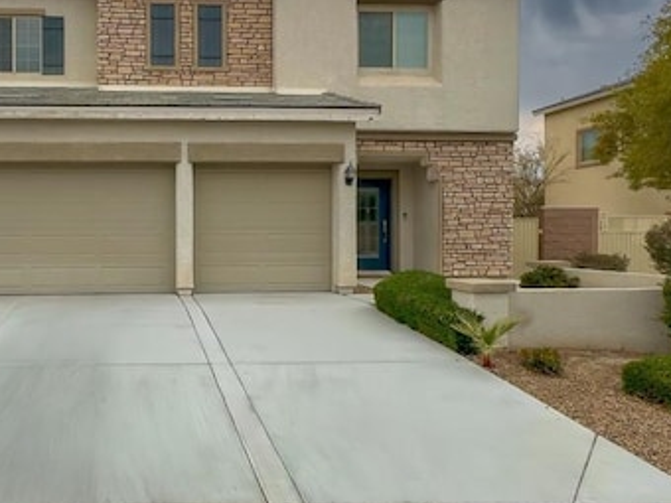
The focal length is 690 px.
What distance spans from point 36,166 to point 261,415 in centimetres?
931

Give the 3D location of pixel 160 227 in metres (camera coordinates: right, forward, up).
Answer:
(-3.56, 13.83, 0.49)

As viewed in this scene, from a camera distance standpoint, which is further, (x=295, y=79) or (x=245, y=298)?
(x=295, y=79)

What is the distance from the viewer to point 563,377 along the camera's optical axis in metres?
8.74

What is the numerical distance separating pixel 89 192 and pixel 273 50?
5.87 metres

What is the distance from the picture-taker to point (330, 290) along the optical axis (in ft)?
47.9

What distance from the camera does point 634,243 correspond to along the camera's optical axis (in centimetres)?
2159

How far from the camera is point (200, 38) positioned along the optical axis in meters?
16.4

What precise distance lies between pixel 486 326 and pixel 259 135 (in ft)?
21.0

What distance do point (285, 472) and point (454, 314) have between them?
16.2 feet

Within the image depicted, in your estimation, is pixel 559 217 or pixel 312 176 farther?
pixel 559 217

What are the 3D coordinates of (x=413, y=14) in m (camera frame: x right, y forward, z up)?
(1.83, 17.55, 5.78)

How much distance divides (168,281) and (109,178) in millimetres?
2415

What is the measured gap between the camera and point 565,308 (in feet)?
36.2

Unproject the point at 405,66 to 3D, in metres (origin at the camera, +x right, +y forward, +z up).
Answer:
(1.64, 17.48, 4.52)

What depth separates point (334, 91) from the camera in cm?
1662

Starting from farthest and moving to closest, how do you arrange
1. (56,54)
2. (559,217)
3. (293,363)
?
(559,217) > (56,54) > (293,363)

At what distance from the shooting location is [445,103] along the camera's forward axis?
1739 cm

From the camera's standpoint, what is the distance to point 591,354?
424 inches

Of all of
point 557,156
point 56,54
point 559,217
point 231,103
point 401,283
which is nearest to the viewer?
point 401,283

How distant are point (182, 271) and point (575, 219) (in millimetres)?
11744

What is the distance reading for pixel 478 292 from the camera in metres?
9.90
